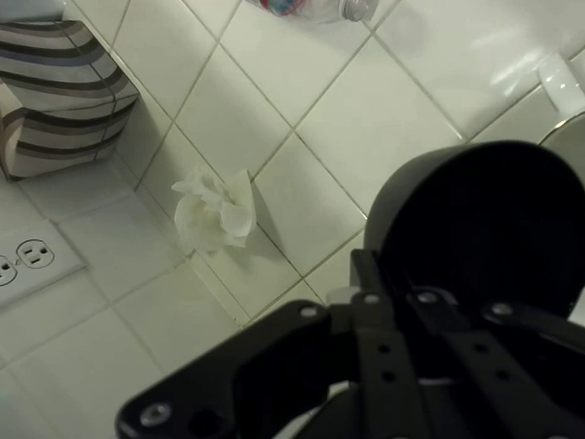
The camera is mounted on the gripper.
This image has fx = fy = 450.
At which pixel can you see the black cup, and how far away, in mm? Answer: (481,234), 205 mm
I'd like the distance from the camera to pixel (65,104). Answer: 445 mm
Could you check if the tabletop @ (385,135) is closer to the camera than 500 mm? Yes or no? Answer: yes
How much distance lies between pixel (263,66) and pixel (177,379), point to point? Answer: 365 mm
